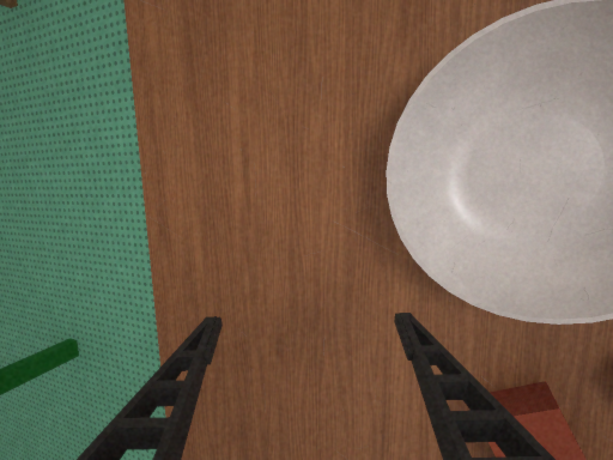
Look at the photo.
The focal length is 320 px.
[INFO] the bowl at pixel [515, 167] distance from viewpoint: 20.8 cm.
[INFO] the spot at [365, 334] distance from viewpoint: 27.2 cm.
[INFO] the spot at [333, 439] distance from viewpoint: 30.1 cm.
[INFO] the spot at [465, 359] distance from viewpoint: 24.4 cm.
